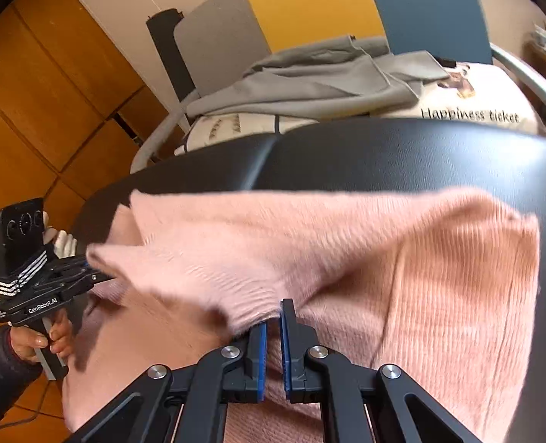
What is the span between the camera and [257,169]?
279 millimetres

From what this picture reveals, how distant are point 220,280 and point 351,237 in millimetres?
77

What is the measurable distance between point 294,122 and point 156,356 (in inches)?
21.20

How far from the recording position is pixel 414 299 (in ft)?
0.350

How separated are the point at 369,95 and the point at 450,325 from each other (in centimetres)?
48.0

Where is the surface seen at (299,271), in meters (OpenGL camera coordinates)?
(0.015, -0.028, -0.131)

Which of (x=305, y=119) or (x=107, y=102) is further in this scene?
(x=107, y=102)

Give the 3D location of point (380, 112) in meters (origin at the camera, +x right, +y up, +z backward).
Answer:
(0.234, 0.244, -0.440)

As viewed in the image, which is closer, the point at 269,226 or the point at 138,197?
the point at 269,226

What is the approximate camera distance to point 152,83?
3.732 ft

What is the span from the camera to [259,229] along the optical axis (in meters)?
0.163

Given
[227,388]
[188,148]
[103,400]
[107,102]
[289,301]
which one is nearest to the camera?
[227,388]

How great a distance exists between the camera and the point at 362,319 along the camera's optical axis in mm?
110

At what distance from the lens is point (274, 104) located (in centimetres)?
56.0

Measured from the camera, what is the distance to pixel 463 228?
10.4cm

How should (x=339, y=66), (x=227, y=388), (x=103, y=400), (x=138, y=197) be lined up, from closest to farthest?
(x=227, y=388)
(x=103, y=400)
(x=138, y=197)
(x=339, y=66)

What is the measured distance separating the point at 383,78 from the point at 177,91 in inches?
37.20

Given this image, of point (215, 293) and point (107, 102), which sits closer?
point (215, 293)

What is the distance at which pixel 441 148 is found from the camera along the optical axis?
0.609ft

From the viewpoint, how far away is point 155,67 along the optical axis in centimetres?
102.4

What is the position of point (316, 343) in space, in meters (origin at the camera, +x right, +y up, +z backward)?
(0.017, -0.047, -0.081)

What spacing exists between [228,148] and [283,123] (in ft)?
0.837

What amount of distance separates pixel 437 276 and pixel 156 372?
0.477 ft
